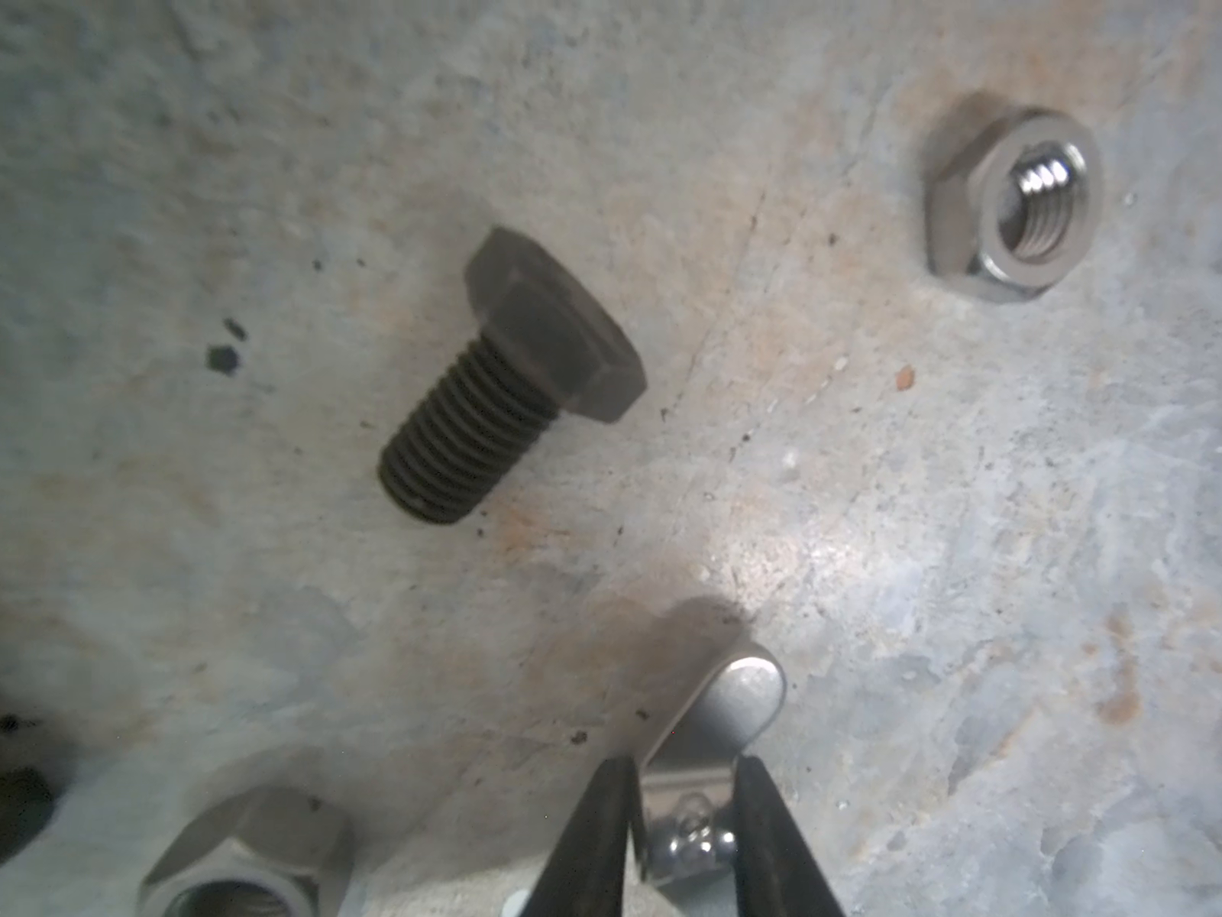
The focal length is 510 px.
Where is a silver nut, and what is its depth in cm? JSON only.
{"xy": [1016, 196], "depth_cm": 8.1}
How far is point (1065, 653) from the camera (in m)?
0.11
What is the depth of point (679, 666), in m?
0.09
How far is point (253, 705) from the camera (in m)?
0.08
